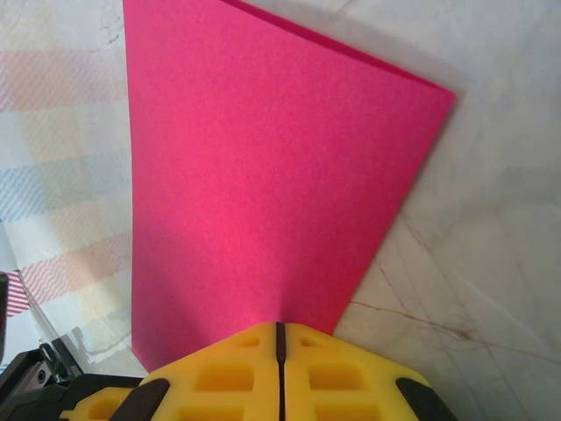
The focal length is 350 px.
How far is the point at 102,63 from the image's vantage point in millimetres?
123

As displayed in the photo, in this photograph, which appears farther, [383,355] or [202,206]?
[202,206]

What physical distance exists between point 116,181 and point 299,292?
10.3 centimetres

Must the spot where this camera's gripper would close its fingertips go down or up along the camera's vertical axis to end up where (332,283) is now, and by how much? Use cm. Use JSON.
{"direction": "up", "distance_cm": 1.9}

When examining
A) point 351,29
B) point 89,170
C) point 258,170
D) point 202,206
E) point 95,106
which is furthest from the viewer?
point 89,170

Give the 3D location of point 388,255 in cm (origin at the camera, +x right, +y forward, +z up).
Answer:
(2.1, 6.4, -0.8)

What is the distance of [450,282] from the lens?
0.058m

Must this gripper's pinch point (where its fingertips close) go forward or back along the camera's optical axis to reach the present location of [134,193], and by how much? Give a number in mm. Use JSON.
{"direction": "forward", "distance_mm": 43}

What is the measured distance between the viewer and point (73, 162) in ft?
0.597

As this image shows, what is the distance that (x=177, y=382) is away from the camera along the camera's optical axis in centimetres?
6.2

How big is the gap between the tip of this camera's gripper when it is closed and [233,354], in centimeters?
2.4

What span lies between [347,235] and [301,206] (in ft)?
0.041

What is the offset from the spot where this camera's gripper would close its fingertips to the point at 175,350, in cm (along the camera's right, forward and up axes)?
(-4.8, 6.4, -2.8)

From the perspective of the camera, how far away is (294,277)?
8.4 centimetres

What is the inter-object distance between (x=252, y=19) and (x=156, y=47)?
0.040 metres

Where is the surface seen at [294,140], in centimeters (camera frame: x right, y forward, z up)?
(0.4, 7.1, 1.5)

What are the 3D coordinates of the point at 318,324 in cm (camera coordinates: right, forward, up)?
(1.0, 8.3, -2.7)

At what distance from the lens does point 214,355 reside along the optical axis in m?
0.072

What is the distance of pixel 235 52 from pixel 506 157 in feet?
0.184

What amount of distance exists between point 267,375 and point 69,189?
0.624 feet

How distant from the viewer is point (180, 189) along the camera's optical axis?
0.109 m

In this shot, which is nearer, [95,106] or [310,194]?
[310,194]

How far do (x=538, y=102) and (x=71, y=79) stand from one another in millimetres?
166

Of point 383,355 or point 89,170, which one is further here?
point 89,170

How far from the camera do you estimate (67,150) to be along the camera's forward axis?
18.3cm

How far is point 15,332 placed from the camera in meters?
0.572

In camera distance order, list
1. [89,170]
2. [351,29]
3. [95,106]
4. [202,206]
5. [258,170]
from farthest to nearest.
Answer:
[89,170] > [95,106] > [202,206] > [258,170] > [351,29]
